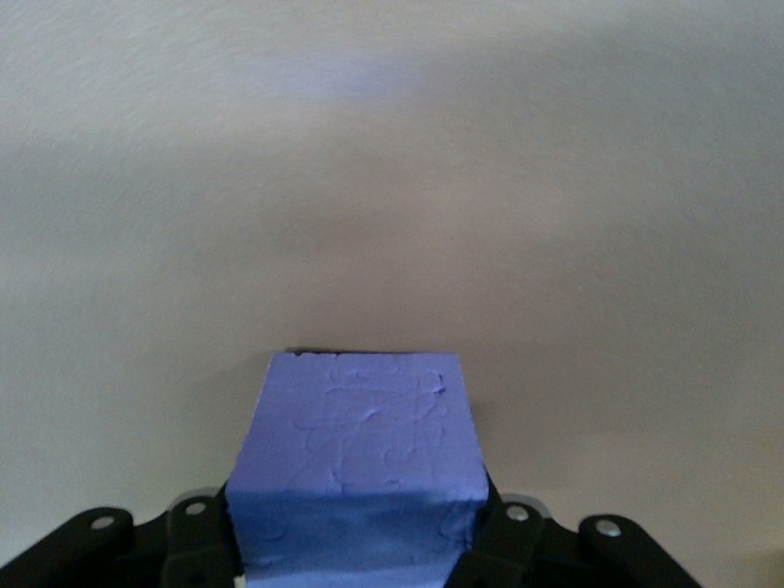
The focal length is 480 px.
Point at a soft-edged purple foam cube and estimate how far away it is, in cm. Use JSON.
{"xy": [358, 486], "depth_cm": 10.9}
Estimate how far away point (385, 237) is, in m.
0.14
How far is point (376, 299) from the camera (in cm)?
15.1
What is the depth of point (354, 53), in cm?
12.0
